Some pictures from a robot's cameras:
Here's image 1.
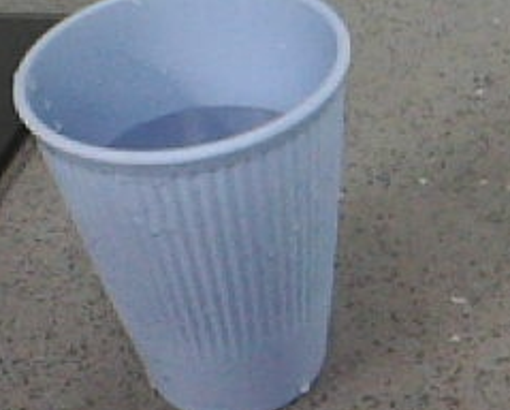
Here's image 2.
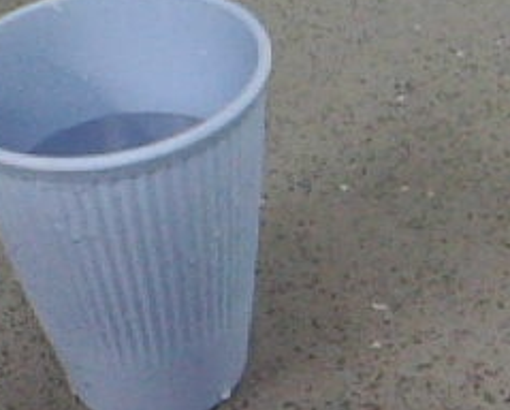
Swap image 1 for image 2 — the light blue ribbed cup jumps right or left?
left
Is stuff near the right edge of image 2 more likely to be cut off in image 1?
yes
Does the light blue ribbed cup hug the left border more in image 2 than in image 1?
yes
